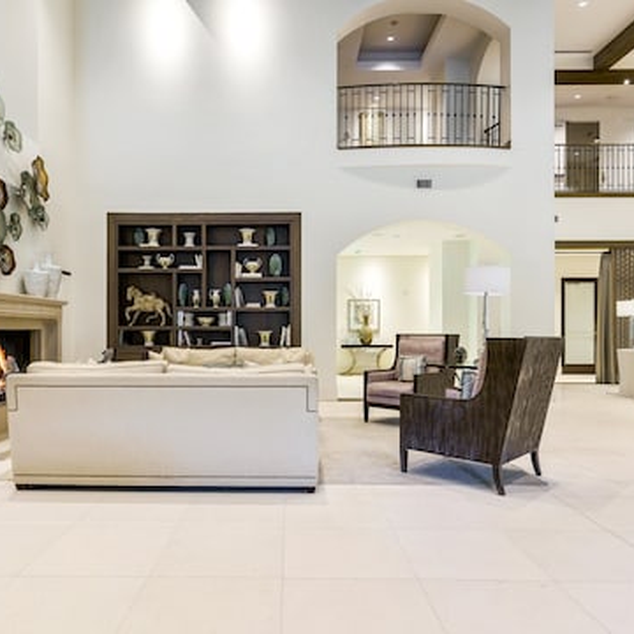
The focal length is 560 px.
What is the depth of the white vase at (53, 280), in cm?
600.8
